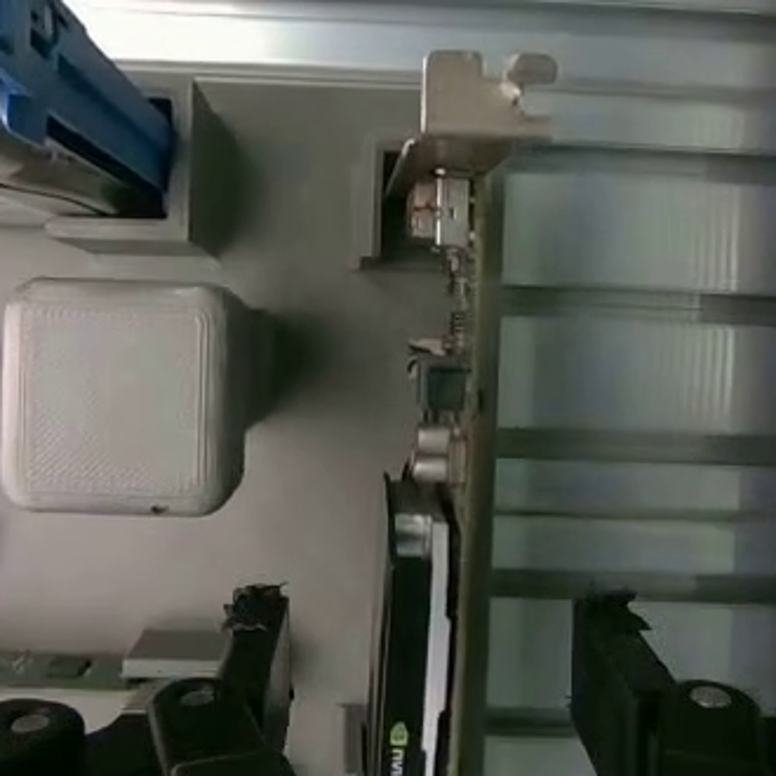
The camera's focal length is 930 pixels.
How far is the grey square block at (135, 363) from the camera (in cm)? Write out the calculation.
Actual size ≈ 2.8 cm
Endpoints: (132, 513), (138, 280)
Size in pixels = √((138 - 132)² + (513 - 280)²) = 233 px
Distance = focal length × actual size / size in pixels = 930 × 2.8 / 233 = 11.2 cm
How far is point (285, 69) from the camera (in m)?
0.257
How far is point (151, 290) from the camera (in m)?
0.113
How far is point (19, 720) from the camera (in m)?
0.097
